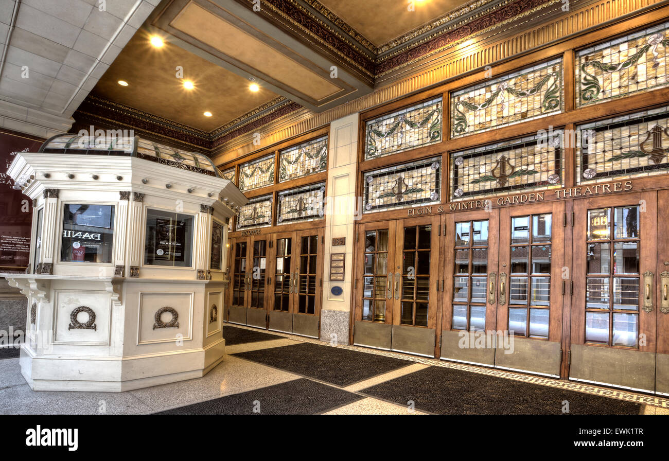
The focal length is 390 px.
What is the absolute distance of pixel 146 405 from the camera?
316 cm

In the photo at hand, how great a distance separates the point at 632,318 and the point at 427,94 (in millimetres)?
4088

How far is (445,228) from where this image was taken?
574 cm

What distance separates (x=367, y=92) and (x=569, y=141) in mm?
3509

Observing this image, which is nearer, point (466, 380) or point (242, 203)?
point (466, 380)

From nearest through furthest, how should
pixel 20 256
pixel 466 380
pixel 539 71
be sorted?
pixel 466 380, pixel 539 71, pixel 20 256

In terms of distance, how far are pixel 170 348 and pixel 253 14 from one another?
14.2 ft

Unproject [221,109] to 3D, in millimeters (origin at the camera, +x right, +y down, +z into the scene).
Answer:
(-2744, -2918, 9469)

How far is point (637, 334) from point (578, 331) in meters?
0.54

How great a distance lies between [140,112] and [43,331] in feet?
24.9

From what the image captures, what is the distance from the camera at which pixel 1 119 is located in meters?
7.07

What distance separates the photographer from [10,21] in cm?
493

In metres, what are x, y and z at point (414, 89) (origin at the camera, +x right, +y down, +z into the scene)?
(1.30, -2.29, 6.36)

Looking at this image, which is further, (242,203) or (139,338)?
(242,203)

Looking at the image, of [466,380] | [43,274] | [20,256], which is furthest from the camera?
[20,256]

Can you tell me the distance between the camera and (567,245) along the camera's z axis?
4.61 metres

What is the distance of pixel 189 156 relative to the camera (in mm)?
4371

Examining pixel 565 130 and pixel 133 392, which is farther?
pixel 565 130

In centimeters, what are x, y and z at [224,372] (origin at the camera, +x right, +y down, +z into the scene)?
(-123, 159, 437)

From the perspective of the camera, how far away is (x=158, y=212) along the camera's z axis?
12.8 feet

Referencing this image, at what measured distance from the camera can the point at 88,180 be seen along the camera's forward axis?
3.67 metres

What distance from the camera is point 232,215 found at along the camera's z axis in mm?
5340

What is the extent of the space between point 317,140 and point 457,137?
128 inches
